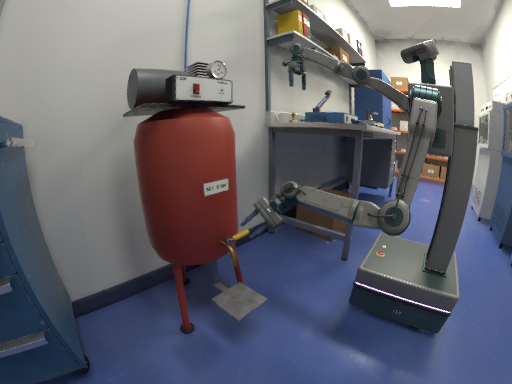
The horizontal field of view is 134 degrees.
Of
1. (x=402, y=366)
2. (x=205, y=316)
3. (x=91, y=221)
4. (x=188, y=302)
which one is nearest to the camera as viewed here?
(x=402, y=366)

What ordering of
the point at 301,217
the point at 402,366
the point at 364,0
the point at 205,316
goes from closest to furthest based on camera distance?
1. the point at 402,366
2. the point at 205,316
3. the point at 301,217
4. the point at 364,0

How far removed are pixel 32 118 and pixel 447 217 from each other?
5.802 feet

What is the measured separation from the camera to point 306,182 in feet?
7.106

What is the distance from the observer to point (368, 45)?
329.9 cm

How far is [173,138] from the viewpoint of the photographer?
61.3 centimetres

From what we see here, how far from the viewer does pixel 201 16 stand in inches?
38.50

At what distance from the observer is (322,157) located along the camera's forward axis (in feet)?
7.679

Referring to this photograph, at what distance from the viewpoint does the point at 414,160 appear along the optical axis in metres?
0.509

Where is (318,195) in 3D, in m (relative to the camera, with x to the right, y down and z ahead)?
(0.202, 0.011, 0.688)

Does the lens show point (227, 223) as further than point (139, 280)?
No

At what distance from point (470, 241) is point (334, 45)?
2473 mm

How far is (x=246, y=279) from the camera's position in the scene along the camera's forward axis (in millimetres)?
1215

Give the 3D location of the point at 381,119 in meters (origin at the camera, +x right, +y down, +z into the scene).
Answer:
(1.798, -1.039, 2.670)

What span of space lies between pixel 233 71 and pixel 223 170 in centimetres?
87.0

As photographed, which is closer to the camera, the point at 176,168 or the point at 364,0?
the point at 176,168

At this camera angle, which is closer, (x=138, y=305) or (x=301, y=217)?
(x=138, y=305)

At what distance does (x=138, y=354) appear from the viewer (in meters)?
0.653

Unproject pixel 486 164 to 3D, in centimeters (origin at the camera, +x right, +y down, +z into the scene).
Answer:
(268.0, -32.0, 151.7)

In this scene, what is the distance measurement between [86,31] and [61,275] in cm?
114.2

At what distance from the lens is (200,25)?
99.5 centimetres

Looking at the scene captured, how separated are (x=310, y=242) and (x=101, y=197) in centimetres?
141.9

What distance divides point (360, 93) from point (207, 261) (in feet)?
10.359
